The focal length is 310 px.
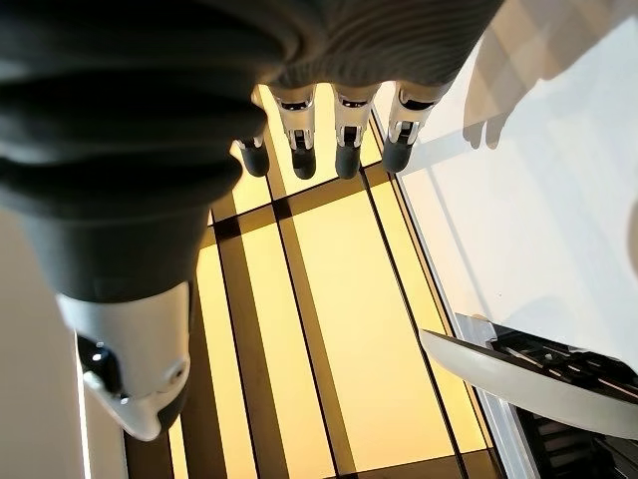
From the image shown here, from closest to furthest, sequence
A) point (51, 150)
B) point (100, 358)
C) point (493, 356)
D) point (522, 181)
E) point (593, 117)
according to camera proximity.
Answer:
point (51, 150), point (100, 358), point (593, 117), point (522, 181), point (493, 356)

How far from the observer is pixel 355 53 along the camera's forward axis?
2.94 inches

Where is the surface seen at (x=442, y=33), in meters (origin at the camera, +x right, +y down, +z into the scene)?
(0.031, -0.049, 0.070)

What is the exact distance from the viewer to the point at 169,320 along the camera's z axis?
0.232 ft

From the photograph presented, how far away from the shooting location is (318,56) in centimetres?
7.2

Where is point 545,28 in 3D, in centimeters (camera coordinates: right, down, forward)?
(7.9, -7.4, 10.2)

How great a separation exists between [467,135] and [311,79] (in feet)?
0.444

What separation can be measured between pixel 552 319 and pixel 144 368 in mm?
186

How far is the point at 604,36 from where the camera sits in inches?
3.24

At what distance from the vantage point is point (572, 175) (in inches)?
4.43

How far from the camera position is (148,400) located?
0.079m

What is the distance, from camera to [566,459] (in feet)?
1.466

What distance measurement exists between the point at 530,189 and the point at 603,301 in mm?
53

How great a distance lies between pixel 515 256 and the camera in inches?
7.27

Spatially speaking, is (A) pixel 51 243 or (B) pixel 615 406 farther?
(B) pixel 615 406

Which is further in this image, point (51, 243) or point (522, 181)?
point (522, 181)

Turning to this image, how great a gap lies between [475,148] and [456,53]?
0.393 ft

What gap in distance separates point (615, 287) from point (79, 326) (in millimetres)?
163

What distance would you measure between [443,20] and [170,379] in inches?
4.08

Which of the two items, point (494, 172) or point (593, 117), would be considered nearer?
point (593, 117)

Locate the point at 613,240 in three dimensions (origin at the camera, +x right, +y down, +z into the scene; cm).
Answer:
(10.3, -0.5, 10.4)

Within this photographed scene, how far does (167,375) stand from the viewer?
7.8 cm

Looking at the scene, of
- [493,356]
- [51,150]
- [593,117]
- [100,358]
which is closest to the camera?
[51,150]
